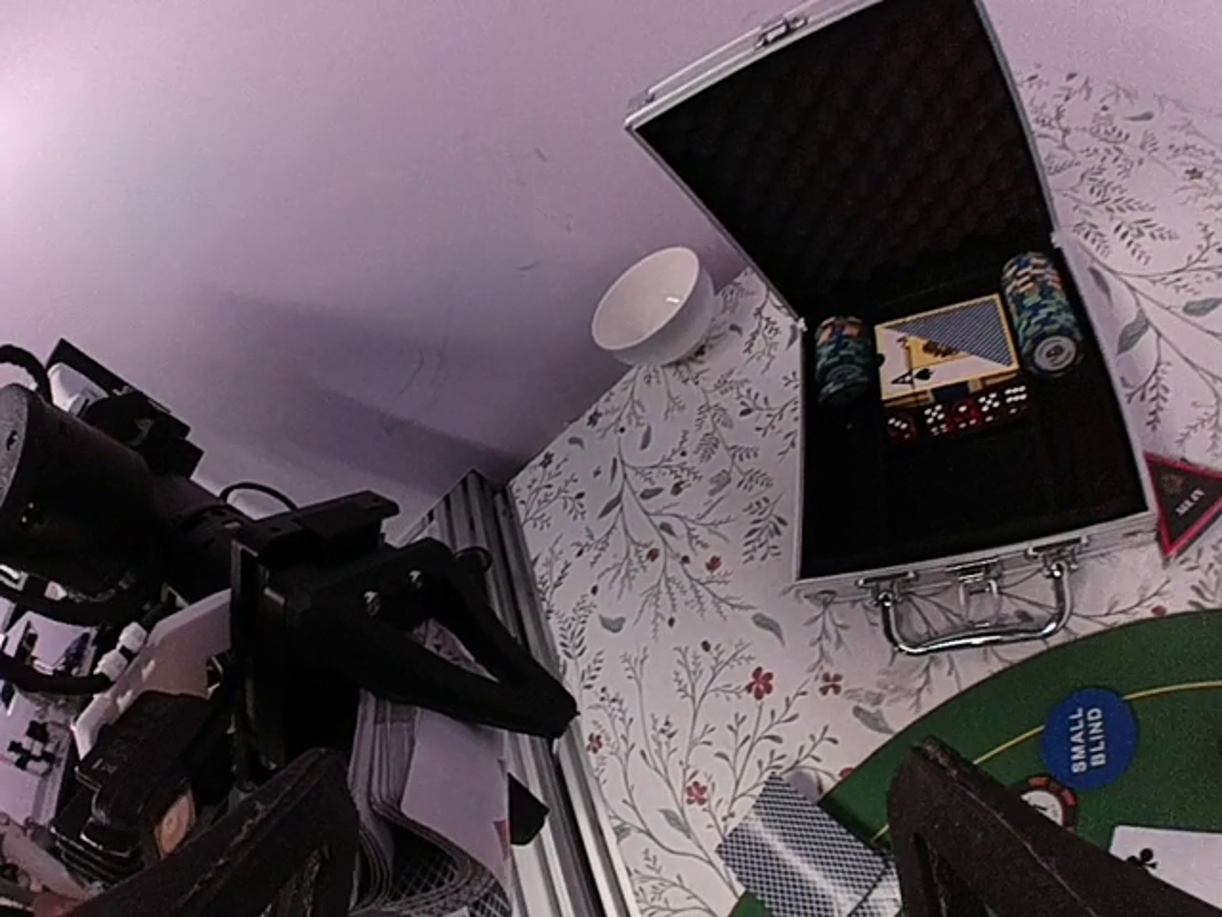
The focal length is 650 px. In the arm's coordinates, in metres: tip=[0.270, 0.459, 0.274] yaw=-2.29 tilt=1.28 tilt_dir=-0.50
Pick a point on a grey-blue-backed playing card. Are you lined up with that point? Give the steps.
Grey-blue-backed playing card: at (791, 854)
Spot straight below the gripper: (949, 860)
Offset right in the image ≈ -0.080 m
Offset up in the image ≈ 0.023 m
Image right, in the arm's axes = (cos(yaw), sin(yaw)) = (cos(-2.29), sin(-2.29)) = (-0.659, -0.752)
Image up, in the arm's axes = (-sin(yaw), cos(yaw)) = (0.752, -0.659)
Move = offset right · image right + offset up · image up = -0.080 · (-0.659, -0.752) + 0.023 · (0.752, -0.659) = (0.070, 0.045) m
Goal = tip + move = (0.270, 0.459) + (0.070, 0.045) = (0.340, 0.504) m
Distance to move = √(0.070² + 0.045²) = 0.083 m
Lined up (within 0.02 m)? 0.083 ≥ 0.02, so no
